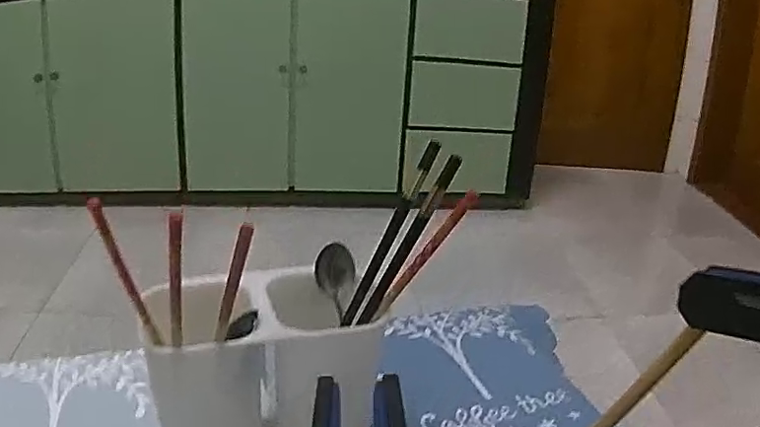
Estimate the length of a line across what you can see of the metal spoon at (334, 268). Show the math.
Actual size ≈ 4.2 cm
Edges: (326, 244), (346, 304)
Size in the image = √((346 - 326)² + (304 - 244)²) = 63 px
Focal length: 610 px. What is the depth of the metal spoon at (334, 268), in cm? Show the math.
Distance = focal length × actual size / size in the image = 610 × 4.2 / 63 = 40.7 cm
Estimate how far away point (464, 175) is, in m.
2.037
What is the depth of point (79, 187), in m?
1.965
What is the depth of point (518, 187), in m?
2.071
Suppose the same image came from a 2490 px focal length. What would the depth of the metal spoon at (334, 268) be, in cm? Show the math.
Distance = focal length × actual size / size in the image = 2490 × 4.2 / 63 = 166.0 cm
